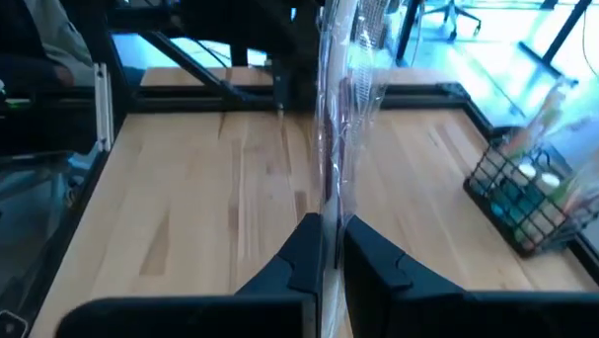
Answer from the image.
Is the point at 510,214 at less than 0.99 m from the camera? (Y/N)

Y

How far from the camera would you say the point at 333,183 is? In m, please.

roughly 0.097 m

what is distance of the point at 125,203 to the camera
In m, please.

roughly 0.493 m

